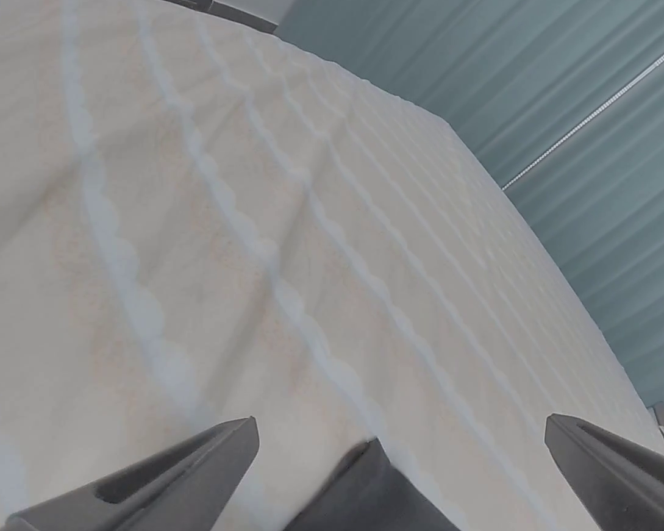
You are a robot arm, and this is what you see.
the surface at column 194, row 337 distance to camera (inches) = 5.8
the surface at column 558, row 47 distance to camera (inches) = 35.1
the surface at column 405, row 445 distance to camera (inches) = 6.8
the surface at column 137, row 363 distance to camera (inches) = 4.9
